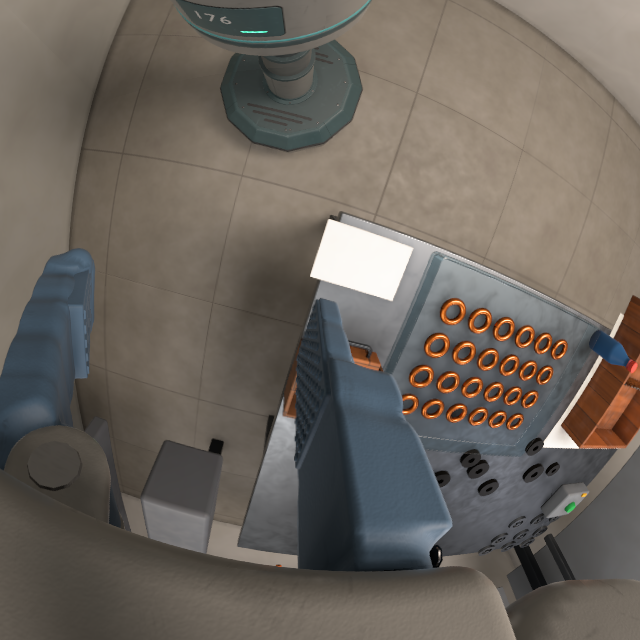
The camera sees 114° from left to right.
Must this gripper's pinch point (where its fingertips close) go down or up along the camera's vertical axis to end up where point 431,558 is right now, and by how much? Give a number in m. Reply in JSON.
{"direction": "down", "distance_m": 0.042}

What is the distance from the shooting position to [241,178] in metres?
1.248

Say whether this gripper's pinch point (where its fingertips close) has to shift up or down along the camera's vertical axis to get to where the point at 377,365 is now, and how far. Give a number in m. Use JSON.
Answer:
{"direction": "down", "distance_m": 0.090}

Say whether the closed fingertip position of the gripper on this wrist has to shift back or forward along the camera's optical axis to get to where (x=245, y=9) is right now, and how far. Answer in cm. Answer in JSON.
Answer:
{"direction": "forward", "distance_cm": 10.1}

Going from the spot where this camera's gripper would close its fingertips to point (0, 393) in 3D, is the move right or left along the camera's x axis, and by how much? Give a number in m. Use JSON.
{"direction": "left", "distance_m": 0.053}

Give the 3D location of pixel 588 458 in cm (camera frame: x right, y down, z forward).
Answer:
(123.4, 63.6, 102.2)

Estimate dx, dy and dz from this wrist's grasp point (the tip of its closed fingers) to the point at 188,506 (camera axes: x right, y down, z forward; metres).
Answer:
(-0.305, 0.438, 0.489)

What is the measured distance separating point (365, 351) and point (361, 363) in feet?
0.149

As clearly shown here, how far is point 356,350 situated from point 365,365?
42 mm

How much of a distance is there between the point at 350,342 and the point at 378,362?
7.5 cm

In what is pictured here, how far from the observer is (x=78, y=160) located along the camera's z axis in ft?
3.664

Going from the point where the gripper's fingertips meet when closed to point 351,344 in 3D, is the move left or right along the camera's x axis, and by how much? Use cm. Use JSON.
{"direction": "right", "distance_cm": 7.0}

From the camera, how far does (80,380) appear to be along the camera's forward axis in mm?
1622

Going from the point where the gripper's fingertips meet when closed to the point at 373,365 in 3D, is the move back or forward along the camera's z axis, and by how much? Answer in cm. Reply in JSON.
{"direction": "forward", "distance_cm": 51.0}

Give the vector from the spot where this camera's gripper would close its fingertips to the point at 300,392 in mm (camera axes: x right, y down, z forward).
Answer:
(0, 22, -30)

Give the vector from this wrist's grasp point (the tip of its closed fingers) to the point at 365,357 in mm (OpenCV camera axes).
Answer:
(101, 74, 518)

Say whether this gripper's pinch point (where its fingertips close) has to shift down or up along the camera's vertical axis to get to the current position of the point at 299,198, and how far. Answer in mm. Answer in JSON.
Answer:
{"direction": "up", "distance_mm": 518}

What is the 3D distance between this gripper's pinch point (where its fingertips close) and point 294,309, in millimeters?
1364

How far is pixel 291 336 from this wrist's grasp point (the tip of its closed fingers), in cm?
142.2

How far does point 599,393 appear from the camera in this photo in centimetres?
75.5
